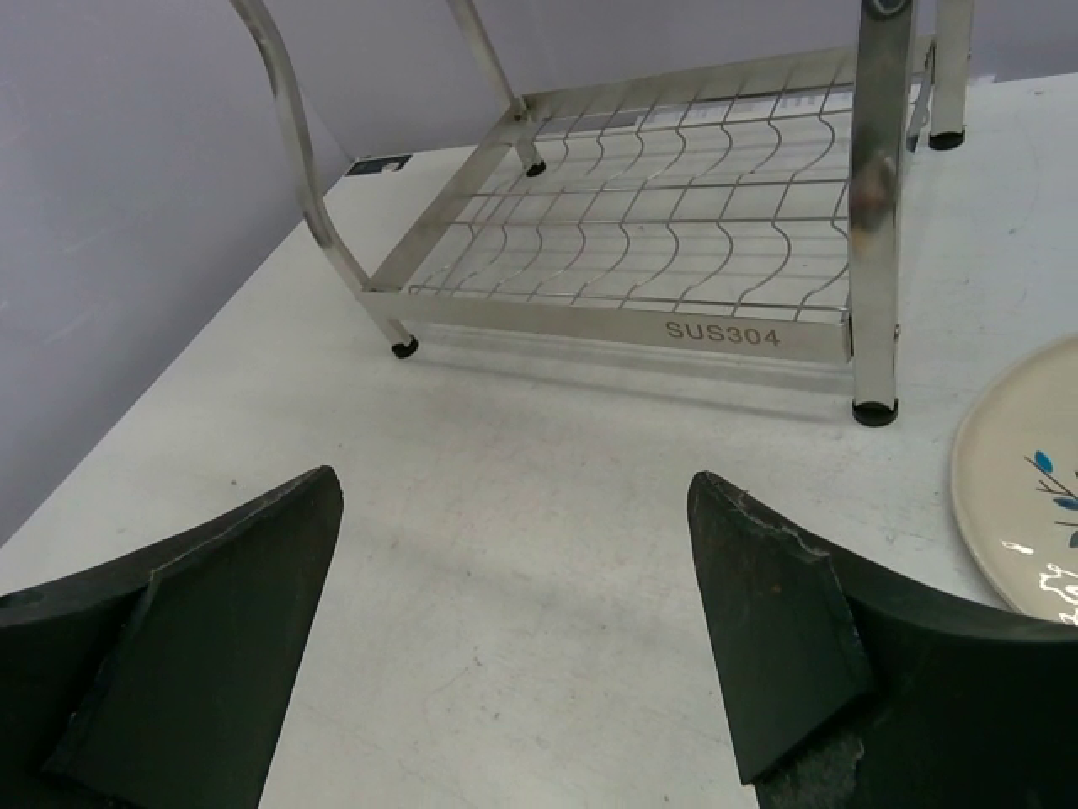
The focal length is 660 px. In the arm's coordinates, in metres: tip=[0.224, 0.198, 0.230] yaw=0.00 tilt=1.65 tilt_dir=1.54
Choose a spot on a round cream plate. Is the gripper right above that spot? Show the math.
Round cream plate: pixel (1016, 445)
Where the gripper would land: (711, 762)
Error right in the picture ~ 0.174 m
Error up in the picture ~ 0.122 m
Picture right, in the arm's axes = (cos(yaw), sin(yaw)) = (cos(0.00), sin(0.00)) = (1.000, 0.000)
Picture up, in the arm's axes = (-sin(yaw), cos(yaw)) = (0.000, 1.000)
Move = error right * picture right + error up * picture up = 0.174 * (1.000, 0.000) + 0.122 * (0.000, 1.000) = (0.174, 0.122) m
Goal = tip + move = (0.224, 0.198) + (0.174, 0.122) = (0.398, 0.320) m
Length of the move = sqrt(0.174**2 + 0.122**2) = 0.213 m
Lined up (within 0.02 m)? 0.213 >= 0.02, so no
